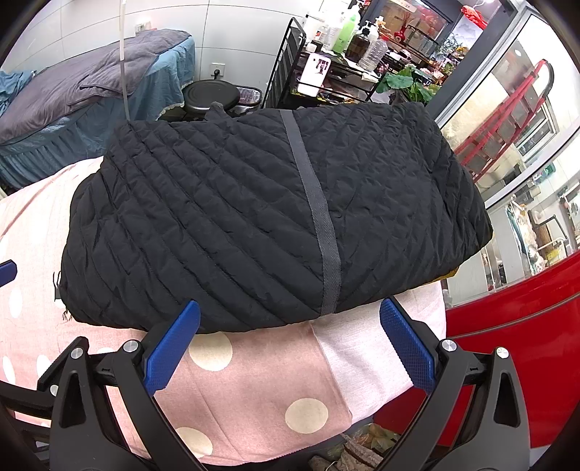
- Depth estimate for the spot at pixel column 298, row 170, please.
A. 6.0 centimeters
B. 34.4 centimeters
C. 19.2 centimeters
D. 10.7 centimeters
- C. 19.2 centimeters
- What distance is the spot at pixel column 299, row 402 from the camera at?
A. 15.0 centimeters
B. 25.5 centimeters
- B. 25.5 centimeters
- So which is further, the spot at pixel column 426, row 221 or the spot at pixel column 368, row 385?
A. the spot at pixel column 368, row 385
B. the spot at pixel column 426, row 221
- A. the spot at pixel column 368, row 385
